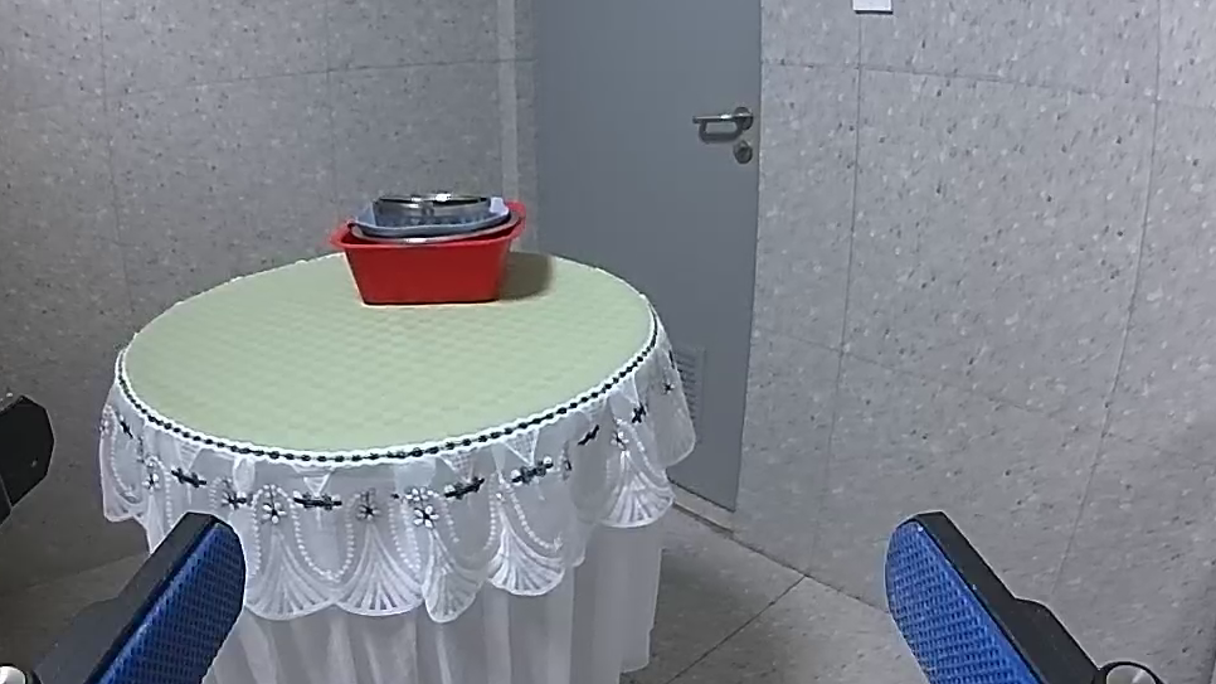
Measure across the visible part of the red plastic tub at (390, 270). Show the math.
Actual size: about 18.1 cm
Edge pixels: (351, 270), (507, 249)
Size in pixels = sqrt((507 - 351)^2 + (270 - 249)^2) = 157 px
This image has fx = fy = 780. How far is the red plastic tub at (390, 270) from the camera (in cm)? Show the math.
Depth = focal length * actual size / size in pixels = 780 * 18.1 / 157 = 89.9 cm
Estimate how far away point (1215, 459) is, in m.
0.984
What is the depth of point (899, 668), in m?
1.403
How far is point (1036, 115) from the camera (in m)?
1.169
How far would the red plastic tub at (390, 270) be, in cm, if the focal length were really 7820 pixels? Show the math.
Depth = focal length * actual size / size in pixels = 7820 * 18.1 / 157 = 901.5 cm
